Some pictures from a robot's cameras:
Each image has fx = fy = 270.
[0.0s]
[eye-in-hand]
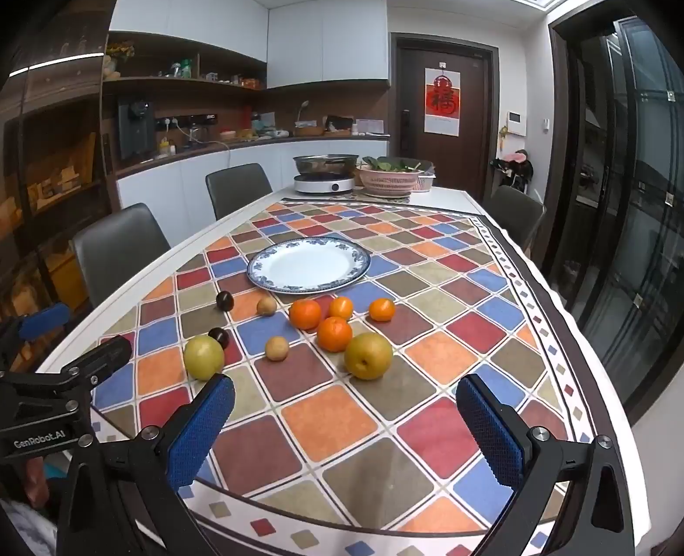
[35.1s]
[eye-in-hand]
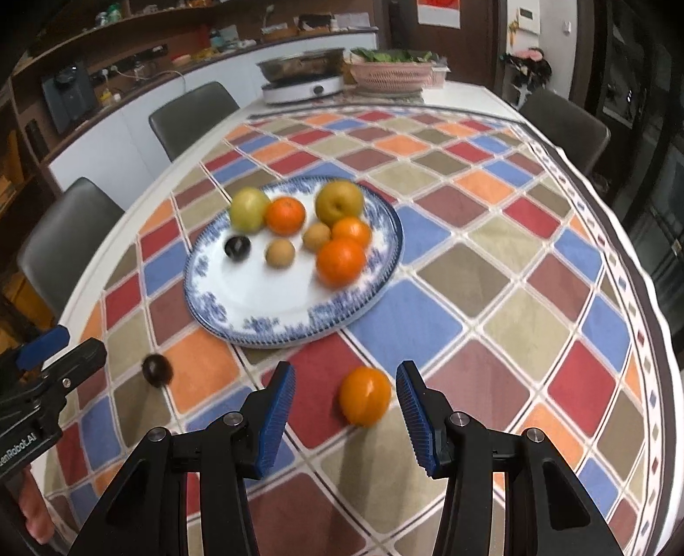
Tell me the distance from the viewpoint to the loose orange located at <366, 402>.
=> roughly 14.1 cm
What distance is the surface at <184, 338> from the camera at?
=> roughly 21.0 cm
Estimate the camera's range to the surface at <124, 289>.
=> roughly 26.4 cm
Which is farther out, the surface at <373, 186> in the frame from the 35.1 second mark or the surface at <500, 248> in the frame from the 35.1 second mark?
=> the surface at <373, 186> in the frame from the 35.1 second mark
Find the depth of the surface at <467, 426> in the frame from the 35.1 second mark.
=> roughly 6.8 cm
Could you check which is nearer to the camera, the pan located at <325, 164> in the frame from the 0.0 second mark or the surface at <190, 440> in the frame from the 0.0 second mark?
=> the surface at <190, 440> in the frame from the 0.0 second mark
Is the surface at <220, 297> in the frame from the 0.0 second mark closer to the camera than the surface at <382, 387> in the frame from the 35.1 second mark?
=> no
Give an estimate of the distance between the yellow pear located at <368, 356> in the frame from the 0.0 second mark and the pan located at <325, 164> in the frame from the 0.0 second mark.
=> roughly 84.8 cm
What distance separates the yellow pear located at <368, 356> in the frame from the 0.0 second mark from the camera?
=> roughly 24.5 cm
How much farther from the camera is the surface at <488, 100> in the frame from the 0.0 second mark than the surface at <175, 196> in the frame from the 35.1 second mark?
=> 143.5 cm
